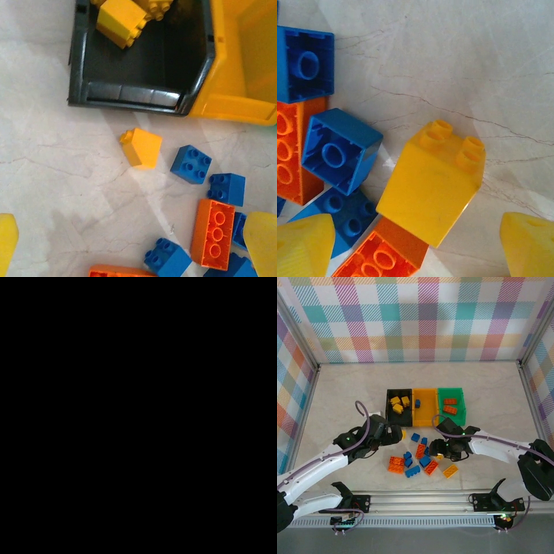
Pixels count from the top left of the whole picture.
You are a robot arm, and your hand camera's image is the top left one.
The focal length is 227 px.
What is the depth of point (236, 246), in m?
0.26
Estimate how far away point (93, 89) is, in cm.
19.7
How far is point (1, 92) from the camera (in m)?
0.21
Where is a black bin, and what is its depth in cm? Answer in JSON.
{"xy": [131, 95], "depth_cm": 20.9}
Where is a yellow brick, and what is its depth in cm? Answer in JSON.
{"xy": [142, 147], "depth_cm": 20.9}
